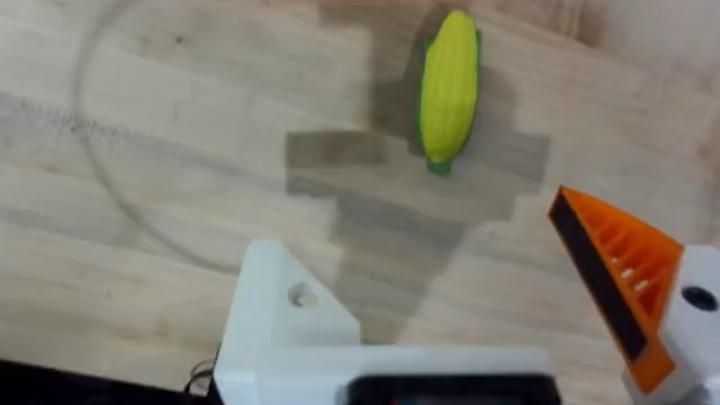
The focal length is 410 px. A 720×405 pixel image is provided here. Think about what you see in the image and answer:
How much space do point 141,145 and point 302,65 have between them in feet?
0.403

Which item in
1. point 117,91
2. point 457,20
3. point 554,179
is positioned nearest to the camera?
point 457,20

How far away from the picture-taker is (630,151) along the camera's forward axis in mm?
298

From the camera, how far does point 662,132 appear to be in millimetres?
295

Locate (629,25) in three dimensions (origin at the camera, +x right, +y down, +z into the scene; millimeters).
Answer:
(182, -121, 274)

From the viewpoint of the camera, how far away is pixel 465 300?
1.075 feet

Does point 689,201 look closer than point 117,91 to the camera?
No

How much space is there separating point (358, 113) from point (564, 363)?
275 mm

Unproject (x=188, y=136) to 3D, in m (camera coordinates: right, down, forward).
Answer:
(-0.115, -0.048, 0.279)

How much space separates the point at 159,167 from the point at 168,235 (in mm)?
51

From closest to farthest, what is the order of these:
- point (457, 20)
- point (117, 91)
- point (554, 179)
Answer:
point (457, 20), point (117, 91), point (554, 179)

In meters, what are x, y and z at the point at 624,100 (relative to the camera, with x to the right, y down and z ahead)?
(0.189, -0.075, 0.288)

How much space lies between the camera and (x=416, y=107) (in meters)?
0.281

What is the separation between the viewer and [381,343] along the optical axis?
0.337m

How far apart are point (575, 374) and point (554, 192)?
0.168 m

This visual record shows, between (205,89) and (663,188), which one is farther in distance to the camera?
(663,188)

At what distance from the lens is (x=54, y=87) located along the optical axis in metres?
0.266

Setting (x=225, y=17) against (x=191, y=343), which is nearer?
(x=225, y=17)

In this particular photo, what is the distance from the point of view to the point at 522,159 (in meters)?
0.296

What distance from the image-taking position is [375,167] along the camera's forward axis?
0.959 feet

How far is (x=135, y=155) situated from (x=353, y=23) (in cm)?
17.3

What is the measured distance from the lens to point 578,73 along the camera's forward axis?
281mm

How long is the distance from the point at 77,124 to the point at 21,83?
3.9 centimetres
